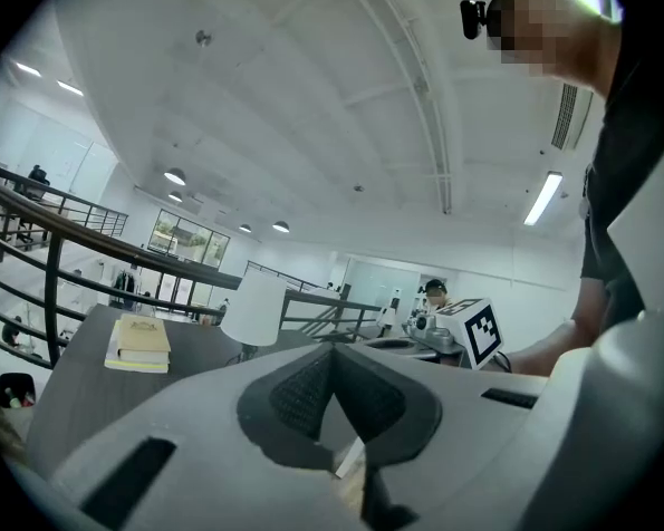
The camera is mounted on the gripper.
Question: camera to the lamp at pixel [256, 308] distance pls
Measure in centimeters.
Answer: Its depth is about 40.5 cm.

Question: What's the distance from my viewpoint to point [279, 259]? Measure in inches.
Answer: Roughly 251.3 in from the viewpoint.

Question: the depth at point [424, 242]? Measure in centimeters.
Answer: The depth is 368.4 cm.

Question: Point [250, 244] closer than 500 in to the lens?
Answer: yep

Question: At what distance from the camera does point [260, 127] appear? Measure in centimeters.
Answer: I'd estimate 264.7 cm.

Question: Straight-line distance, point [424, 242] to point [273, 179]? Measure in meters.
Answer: About 4.327 m, straight-line.

